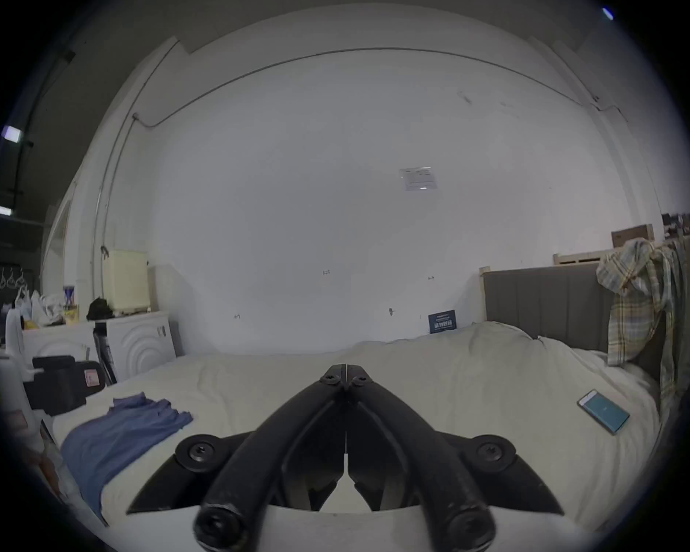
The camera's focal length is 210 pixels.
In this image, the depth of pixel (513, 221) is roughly 3.7 feet.
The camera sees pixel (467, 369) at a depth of 1.9 feet.
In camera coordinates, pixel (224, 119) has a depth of 4.4 feet.
